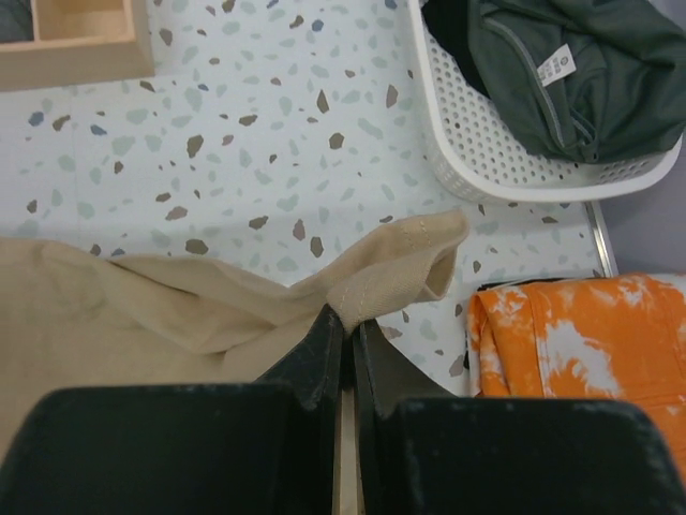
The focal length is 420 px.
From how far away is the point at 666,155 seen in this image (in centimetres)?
37.6

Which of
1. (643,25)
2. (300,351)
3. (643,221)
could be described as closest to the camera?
(300,351)

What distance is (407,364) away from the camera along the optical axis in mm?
92

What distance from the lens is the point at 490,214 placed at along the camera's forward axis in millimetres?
439

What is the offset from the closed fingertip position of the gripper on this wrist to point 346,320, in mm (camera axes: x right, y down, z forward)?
(0, -1, -25)

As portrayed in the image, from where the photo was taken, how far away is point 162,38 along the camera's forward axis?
0.428m

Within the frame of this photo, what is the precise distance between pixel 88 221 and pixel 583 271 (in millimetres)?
493

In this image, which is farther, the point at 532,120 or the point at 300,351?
the point at 532,120

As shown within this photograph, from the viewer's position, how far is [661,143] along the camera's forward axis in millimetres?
377

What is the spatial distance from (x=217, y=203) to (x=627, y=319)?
1.290 feet

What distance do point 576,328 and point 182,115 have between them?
0.421 m

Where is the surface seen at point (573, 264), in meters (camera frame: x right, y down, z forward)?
(0.234, 0.000, 0.440)

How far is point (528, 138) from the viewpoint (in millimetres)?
434

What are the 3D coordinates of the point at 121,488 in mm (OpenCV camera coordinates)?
(-16, 16, 29)

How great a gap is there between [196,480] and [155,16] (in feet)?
1.709

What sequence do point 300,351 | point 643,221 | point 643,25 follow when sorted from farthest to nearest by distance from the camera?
point 643,221 > point 643,25 > point 300,351

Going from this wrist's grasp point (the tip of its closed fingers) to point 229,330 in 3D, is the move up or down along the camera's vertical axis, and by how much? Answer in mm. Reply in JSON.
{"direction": "down", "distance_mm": 33}

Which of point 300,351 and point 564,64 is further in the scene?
point 564,64

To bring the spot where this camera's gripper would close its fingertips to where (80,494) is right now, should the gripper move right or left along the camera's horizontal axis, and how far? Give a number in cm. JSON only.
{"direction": "left", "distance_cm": 1.7}

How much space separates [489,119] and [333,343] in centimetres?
41.8

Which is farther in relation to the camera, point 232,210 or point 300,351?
point 232,210

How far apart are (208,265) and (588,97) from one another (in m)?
0.377

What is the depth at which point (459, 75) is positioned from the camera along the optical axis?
0.456 metres

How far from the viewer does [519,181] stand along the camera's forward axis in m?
0.444

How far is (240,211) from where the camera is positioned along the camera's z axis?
15.99 inches

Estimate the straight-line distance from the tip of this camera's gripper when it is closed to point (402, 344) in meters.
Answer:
0.265

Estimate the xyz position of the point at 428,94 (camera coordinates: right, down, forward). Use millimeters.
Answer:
(65, -143, 355)
